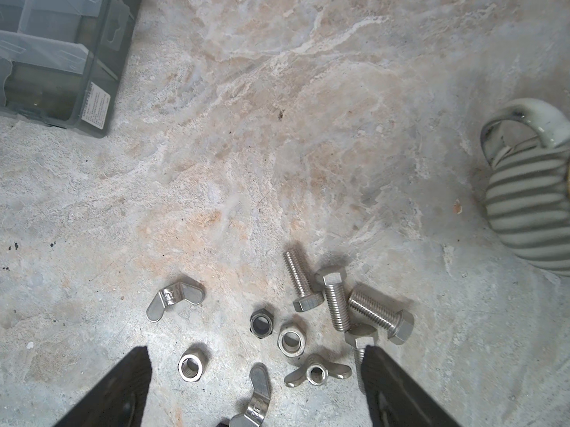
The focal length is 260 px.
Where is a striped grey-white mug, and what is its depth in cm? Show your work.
Position in the image: (542, 210)
Edge pixels: (560, 111), (560, 275)
Size in pixels = 275 - 111 = 164 px
True size ≈ 9.9 cm
Distance from the camera = focal length * true size / size in pixels = 260 * 9.9 / 164 = 15.7 cm
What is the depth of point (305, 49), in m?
0.262
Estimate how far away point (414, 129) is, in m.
0.240
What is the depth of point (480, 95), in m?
0.233
